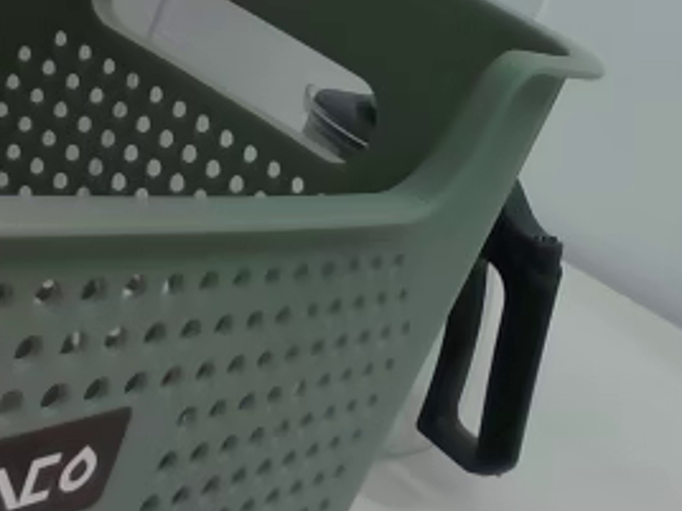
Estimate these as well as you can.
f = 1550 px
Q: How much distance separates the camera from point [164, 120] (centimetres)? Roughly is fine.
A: 48 centimetres
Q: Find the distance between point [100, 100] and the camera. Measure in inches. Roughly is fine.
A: 19 inches
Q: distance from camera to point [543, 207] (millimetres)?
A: 999 millimetres
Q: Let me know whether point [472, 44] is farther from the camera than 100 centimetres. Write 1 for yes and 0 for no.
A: 0
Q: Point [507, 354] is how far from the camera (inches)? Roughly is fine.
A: 22 inches
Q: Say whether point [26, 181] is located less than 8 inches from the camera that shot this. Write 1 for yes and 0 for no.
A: 0
